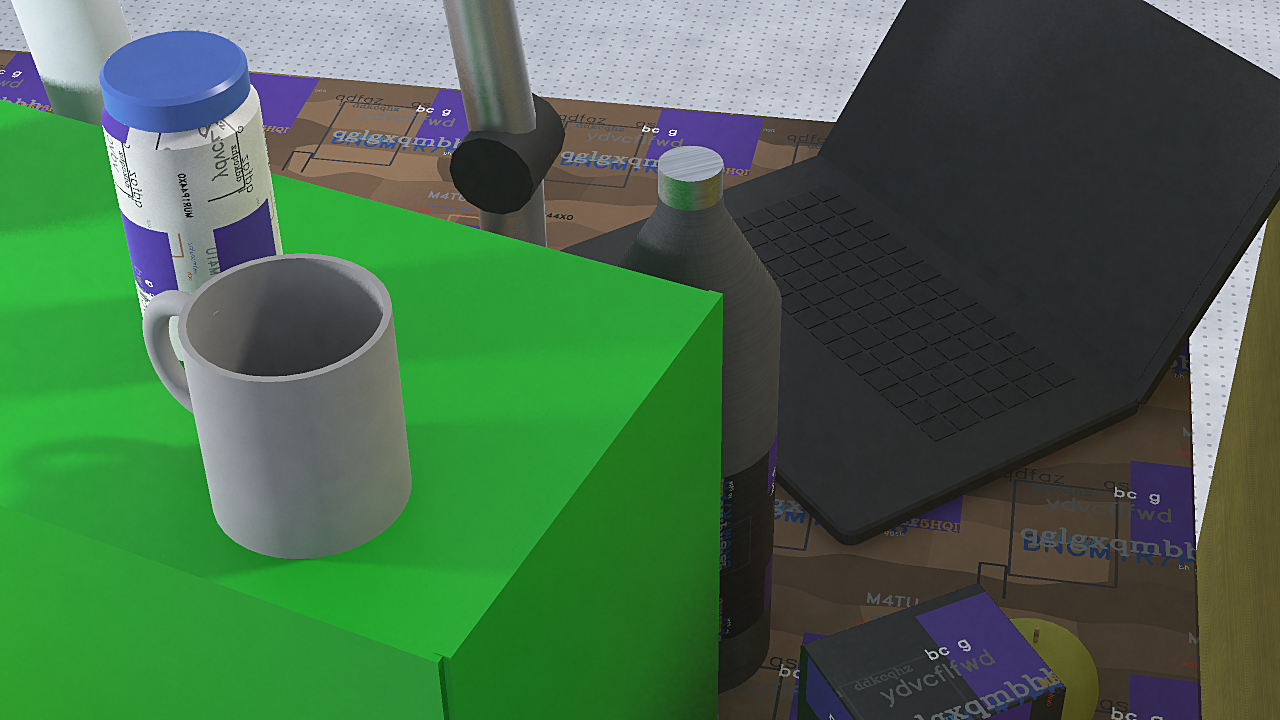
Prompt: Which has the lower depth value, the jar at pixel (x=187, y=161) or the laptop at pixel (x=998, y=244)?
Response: the jar

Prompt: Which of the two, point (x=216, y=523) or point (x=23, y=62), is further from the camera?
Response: point (x=23, y=62)

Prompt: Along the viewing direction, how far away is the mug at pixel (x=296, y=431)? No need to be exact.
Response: 0.7 m

